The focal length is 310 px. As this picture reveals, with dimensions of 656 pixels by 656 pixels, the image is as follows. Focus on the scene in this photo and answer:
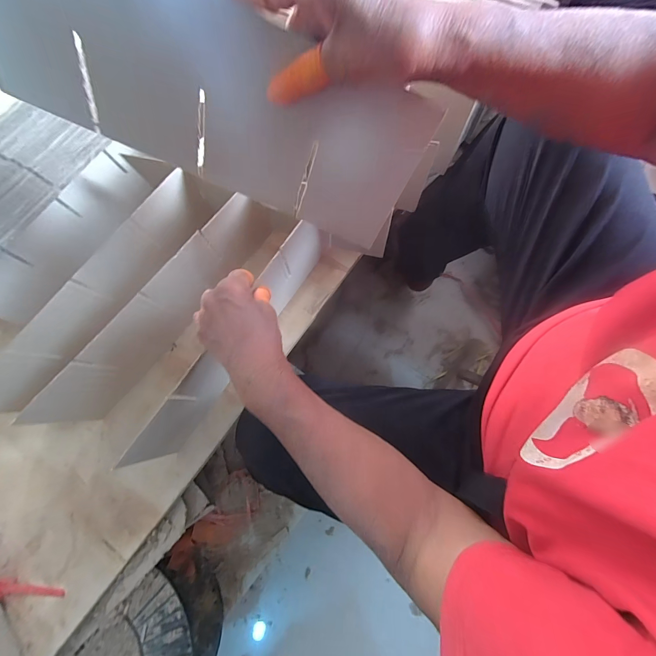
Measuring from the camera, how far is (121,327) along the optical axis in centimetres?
36.2

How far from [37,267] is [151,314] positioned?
23.7 centimetres

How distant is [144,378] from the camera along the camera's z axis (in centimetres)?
46.4

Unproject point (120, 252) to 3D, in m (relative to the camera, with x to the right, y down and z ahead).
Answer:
(-0.262, -0.096, 0.398)

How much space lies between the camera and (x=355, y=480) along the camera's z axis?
0.853 feet

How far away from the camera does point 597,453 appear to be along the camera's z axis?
0.573ft

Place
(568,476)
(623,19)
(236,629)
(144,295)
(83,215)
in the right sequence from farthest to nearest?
(236,629)
(83,215)
(144,295)
(623,19)
(568,476)

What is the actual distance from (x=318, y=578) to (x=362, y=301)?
649 millimetres

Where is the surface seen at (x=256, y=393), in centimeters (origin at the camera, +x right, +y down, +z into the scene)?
(-6.2, 5.7, 27.5)

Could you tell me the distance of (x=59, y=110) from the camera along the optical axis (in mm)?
287

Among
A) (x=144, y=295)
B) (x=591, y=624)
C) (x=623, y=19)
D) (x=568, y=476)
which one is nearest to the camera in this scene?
(x=591, y=624)

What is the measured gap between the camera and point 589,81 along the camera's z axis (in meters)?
0.226

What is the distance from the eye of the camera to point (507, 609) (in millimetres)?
166

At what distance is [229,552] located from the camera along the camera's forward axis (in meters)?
0.496

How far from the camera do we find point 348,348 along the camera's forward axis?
80.7cm

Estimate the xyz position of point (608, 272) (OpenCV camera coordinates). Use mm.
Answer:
(310, -61, 347)

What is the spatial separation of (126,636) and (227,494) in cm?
18.3

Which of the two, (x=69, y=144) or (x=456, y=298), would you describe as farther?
(x=456, y=298)

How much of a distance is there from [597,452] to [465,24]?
266 mm

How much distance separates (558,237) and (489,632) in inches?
14.55

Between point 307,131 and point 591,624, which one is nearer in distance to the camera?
point 591,624

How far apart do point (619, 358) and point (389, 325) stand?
624 millimetres

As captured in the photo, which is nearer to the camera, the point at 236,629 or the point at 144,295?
the point at 144,295
